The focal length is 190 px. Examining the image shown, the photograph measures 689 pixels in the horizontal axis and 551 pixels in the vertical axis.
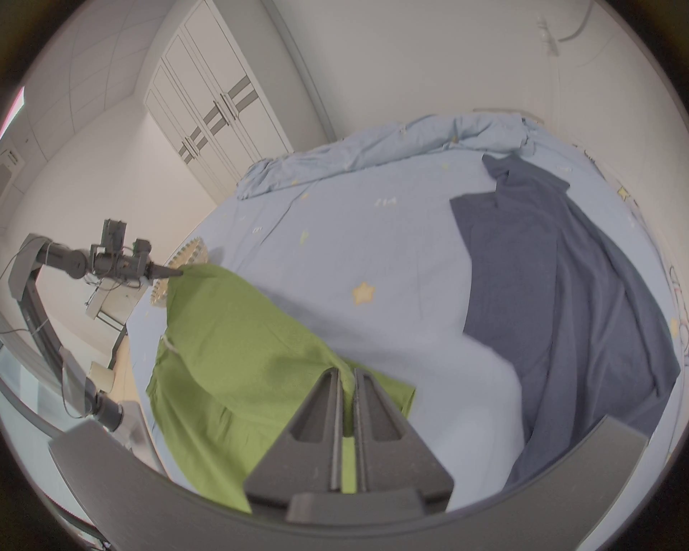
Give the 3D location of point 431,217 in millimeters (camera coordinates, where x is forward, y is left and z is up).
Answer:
(320, -163, 109)

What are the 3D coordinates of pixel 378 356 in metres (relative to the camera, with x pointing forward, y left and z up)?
(0.207, -0.040, -0.095)

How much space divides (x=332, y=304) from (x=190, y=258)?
1.511 ft

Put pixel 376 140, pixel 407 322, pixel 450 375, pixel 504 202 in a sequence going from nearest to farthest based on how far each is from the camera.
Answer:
pixel 450 375 < pixel 407 322 < pixel 504 202 < pixel 376 140

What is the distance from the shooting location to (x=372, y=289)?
0.269 metres

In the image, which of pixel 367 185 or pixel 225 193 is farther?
pixel 225 193

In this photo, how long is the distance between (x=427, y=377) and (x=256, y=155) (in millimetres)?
1716

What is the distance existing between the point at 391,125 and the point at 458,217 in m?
0.613

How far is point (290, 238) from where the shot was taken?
1.439ft

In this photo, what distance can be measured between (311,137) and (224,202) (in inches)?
32.69

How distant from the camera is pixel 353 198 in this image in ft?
1.502

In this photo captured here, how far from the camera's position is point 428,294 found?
23.3cm

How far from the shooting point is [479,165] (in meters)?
0.381

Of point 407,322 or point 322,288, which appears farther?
point 322,288

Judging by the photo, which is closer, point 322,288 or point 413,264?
point 413,264

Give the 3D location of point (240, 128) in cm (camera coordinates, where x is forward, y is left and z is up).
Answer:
(106.7, 78.3, 111.2)

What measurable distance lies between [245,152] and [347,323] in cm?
167.9

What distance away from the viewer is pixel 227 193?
5.816ft

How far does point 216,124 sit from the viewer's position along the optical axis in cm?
106.3

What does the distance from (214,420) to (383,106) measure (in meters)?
1.776

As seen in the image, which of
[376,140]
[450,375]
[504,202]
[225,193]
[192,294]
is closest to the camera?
[450,375]

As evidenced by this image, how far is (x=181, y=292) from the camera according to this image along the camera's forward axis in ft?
0.967

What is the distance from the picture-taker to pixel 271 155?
48.28 inches
